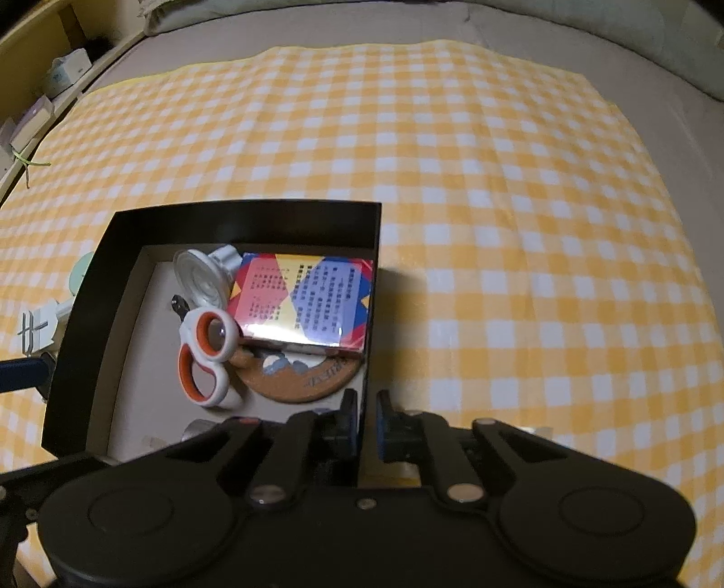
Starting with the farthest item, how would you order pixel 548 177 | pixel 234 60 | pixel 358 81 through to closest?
pixel 234 60 > pixel 358 81 > pixel 548 177

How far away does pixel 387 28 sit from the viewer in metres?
0.432

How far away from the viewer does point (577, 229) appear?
0.249 m

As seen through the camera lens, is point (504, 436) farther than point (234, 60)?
No

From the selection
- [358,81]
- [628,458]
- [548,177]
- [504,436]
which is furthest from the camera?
[358,81]

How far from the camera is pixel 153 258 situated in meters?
0.242

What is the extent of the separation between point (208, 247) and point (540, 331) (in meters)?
0.248

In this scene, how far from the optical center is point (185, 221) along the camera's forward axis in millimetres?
203

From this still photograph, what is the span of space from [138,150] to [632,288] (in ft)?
1.858

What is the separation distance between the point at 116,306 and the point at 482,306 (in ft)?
0.889

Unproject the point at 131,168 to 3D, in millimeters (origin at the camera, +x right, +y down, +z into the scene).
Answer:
(-293, -181, 309)

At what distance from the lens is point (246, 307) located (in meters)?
0.200

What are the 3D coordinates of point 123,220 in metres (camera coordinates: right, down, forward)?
(-0.184, -0.071, 0.197)

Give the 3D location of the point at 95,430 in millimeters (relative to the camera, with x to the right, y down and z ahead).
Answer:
(-200, 85, 175)

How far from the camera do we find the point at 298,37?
1.421ft

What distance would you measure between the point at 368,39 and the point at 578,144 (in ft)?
1.203

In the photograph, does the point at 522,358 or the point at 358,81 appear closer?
the point at 522,358

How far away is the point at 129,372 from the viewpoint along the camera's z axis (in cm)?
21.0

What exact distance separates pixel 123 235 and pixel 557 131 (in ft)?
1.458

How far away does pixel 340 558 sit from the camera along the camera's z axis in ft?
0.133

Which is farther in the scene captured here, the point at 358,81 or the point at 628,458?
the point at 358,81

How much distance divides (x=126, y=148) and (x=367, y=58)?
35.5 cm

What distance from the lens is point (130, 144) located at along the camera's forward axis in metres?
0.328
